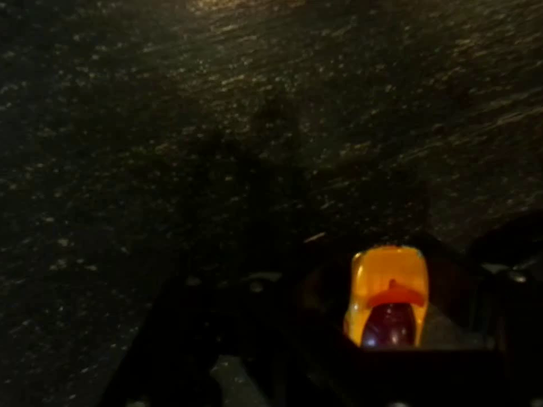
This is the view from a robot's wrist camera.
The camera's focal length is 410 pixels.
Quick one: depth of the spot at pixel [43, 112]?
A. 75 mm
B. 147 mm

B

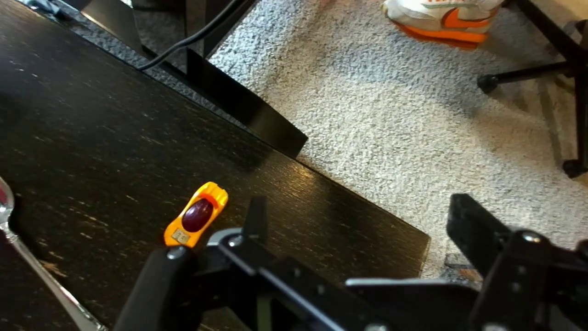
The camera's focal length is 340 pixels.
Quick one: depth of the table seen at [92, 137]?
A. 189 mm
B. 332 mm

B

